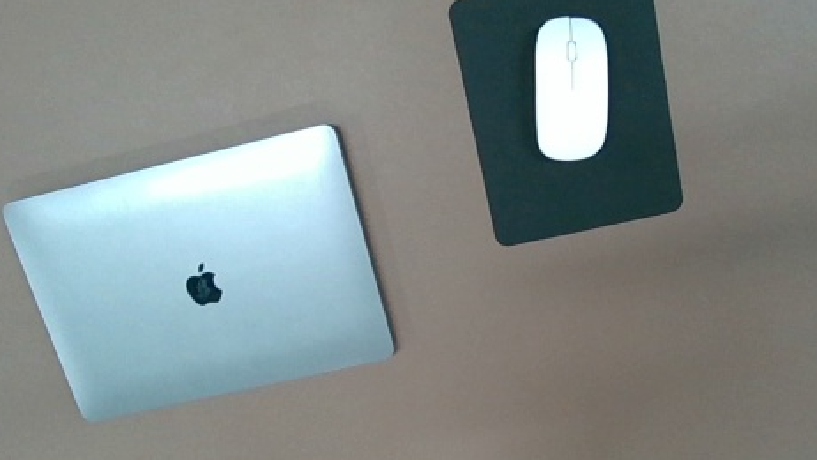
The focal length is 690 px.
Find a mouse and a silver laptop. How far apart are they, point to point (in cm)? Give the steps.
Mouse: pixel (570, 59), depth: about 53.8 cm
Silver laptop: pixel (213, 275), depth: about 60.5 cm
Difference in the image plane: about 34.9 cm
Depth difference = 60.5 - 53.8 = 6.7 cm
Straight-line distance = sqrt(difference in the image plane^2 + depth difference^2) = sqrt(34.9^2 + 6.7^2) = 35.5 cm
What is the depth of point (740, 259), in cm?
60.2
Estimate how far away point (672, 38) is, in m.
0.56
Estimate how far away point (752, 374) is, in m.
0.63
